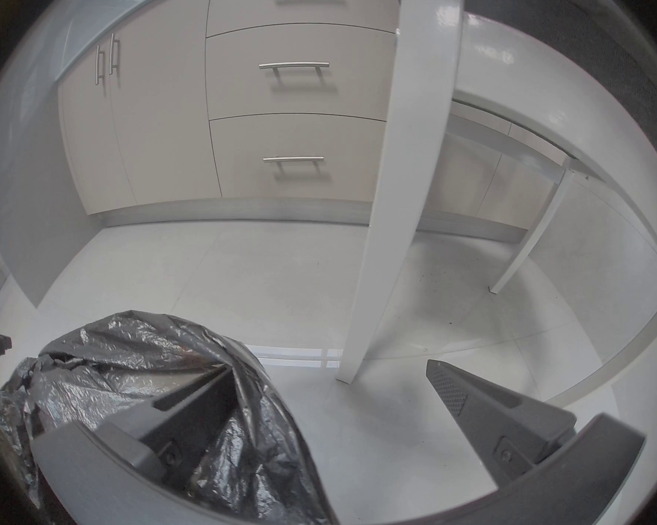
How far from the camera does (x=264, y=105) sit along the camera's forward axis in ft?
1.209

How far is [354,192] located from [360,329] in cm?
44.4

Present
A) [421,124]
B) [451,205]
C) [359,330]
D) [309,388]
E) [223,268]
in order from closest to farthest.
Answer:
[421,124], [359,330], [309,388], [223,268], [451,205]

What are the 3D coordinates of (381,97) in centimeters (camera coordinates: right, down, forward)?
(12.2, -38.9, 35.8)

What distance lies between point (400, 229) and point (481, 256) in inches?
27.69

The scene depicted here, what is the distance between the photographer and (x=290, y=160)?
1.473 feet

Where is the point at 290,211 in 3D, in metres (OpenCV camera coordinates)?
(-0.127, -0.167, 0.619)

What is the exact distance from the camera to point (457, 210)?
53.8cm

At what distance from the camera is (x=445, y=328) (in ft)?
1.170

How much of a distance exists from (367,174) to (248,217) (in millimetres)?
416

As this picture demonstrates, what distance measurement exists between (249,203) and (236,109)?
0.937ft

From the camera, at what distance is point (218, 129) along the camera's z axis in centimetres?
39.6

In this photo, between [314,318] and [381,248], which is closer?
[381,248]

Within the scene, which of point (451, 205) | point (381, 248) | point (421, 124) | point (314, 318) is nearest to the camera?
point (421, 124)

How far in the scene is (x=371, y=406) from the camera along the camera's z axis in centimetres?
24.6

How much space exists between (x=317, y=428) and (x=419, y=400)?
0.559ft

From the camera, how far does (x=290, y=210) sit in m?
0.617

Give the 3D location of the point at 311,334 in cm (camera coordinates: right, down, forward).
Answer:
(-3.1, 13.3, 34.2)

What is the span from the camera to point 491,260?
1.845ft

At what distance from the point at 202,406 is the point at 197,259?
533 mm

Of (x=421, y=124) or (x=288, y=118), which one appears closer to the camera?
(x=421, y=124)

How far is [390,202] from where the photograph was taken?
9.2 centimetres

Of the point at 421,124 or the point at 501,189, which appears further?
the point at 501,189
